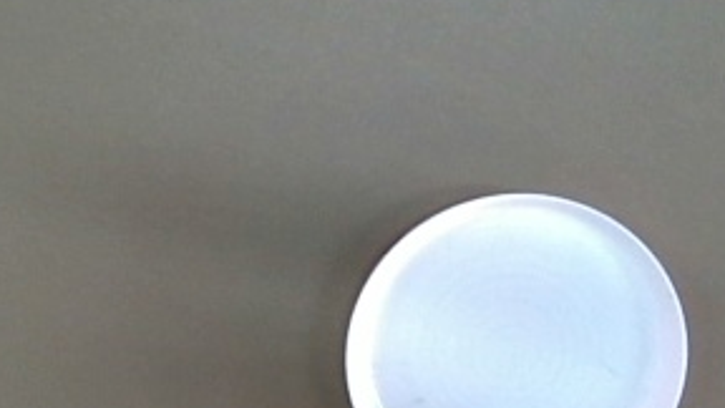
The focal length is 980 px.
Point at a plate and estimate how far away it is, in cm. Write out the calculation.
Pixel: (519, 346)
Edge pixels: (346, 356), (685, 356)
Size in pixels = 685 - 346 = 339 px
Physical size ~ 18.3 cm
Depth = focal length * physical size / size in pixels = 980 * 18.3 / 339 = 52.9 cm
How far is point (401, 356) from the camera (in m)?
0.545
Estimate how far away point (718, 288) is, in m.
0.532
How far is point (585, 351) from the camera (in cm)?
53.9
